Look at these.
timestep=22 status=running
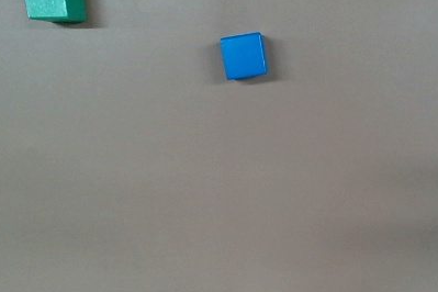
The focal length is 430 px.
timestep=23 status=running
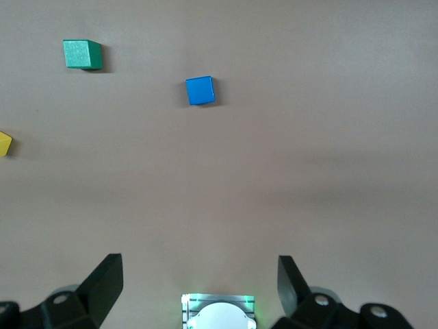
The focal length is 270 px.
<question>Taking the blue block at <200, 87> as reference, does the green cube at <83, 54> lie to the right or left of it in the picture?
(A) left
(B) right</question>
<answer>(A) left</answer>
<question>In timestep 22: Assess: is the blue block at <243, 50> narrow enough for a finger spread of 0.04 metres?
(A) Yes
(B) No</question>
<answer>(B) No</answer>
